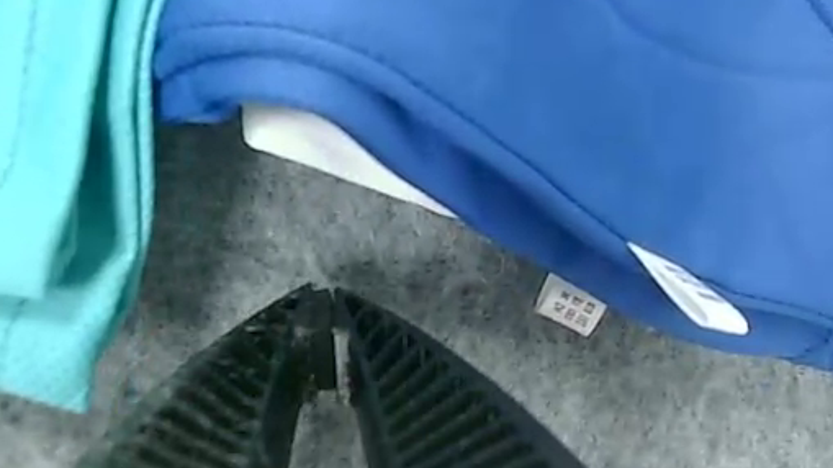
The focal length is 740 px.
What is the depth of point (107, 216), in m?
0.124
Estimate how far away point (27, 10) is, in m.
0.122
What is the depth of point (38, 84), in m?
0.121
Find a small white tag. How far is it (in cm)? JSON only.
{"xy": [568, 306], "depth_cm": 16.7}
